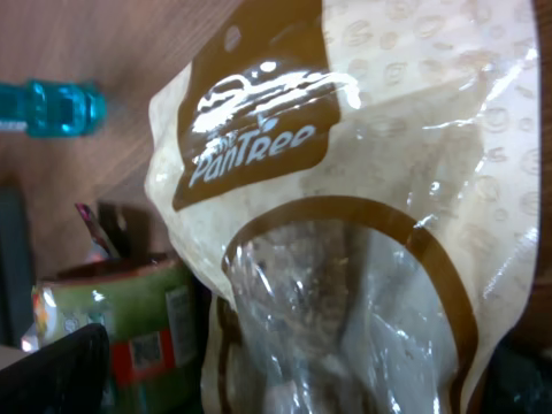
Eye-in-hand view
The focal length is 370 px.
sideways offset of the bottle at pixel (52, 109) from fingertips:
left by 16 centimeters
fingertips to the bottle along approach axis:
18 centimeters
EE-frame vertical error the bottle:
up by 3 centimeters
